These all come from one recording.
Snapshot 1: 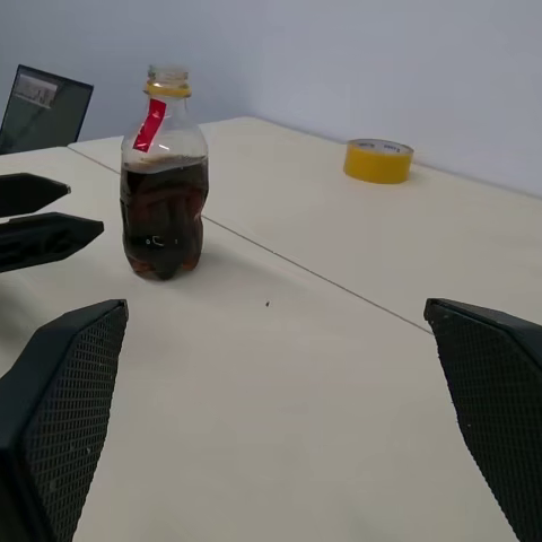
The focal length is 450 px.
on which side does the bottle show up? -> Left.
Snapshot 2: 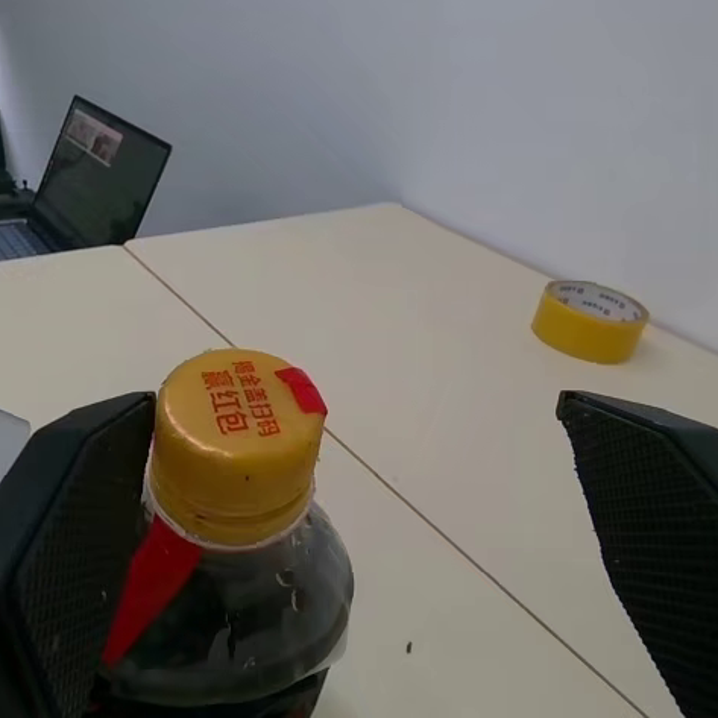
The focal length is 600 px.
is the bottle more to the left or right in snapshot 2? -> Left.
